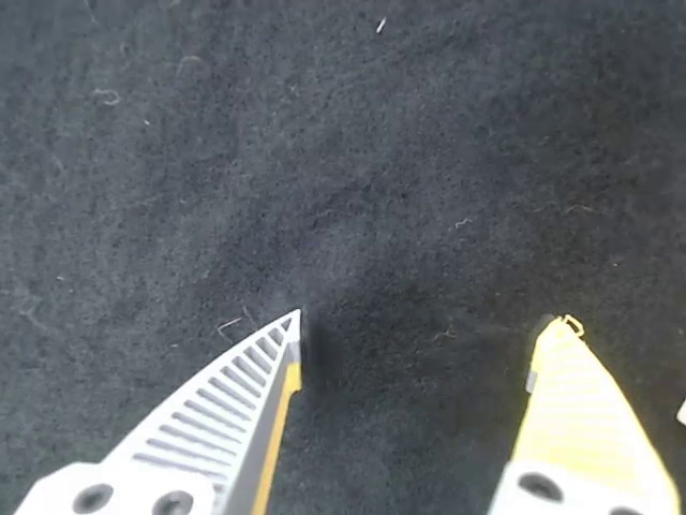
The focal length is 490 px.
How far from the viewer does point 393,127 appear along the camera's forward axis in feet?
0.398

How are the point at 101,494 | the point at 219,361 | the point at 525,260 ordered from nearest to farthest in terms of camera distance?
the point at 101,494 < the point at 219,361 < the point at 525,260

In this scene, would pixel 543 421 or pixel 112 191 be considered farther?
pixel 112 191

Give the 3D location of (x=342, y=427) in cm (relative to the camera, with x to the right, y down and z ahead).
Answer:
(0.3, 4.7, 13.0)

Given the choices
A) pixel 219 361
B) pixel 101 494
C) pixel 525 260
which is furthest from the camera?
pixel 525 260

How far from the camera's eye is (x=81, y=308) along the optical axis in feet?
0.412

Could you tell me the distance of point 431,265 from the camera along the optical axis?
0.411ft

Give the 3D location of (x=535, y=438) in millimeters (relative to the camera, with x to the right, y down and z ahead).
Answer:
(36, 33, 85)

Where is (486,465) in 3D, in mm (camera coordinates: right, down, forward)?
(41, 57, 131)

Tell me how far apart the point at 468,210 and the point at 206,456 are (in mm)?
83

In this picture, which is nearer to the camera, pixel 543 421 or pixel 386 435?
pixel 543 421

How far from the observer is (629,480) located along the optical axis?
0.073 meters

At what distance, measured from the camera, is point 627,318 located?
0.416 feet

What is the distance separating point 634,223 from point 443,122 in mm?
55

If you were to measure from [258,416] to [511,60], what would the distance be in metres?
0.101

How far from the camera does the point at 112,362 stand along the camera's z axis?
12.7 cm

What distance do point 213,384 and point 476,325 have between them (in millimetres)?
68

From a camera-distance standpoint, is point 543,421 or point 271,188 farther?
point 271,188

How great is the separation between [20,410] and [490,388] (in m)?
0.125

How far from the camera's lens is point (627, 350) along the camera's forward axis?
12.8 cm

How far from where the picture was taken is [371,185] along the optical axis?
0.123 m

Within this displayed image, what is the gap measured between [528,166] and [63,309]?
0.406ft

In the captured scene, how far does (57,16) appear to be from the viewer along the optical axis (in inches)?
4.64
